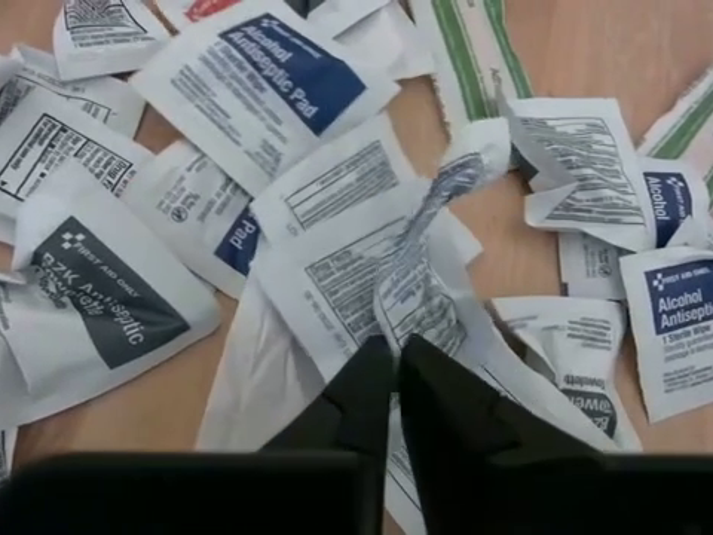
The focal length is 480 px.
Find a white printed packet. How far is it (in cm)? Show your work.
Position in the image: (98, 290)
Opposite edges: (19, 212), (121, 382)
Size in pixels = √((121 - 19)² + (382 - 212)²) = 198 px
Physical size ≈ 4.4 cm
Depth = focal length × physical size / size in pixels = 480 × 4.4 / 198 = 10.7 cm
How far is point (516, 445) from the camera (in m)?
0.059
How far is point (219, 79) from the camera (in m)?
0.127
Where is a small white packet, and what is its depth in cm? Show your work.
Position in the image: (187, 201)
Opposite edges: (149, 162), (249, 262)
Size in pixels = √((249 - 149)² + (262 - 162)²) = 141 px
Physical size ≈ 3.5 cm
Depth = focal length × physical size / size in pixels = 480 × 3.5 / 141 = 11.9 cm
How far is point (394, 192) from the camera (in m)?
0.128
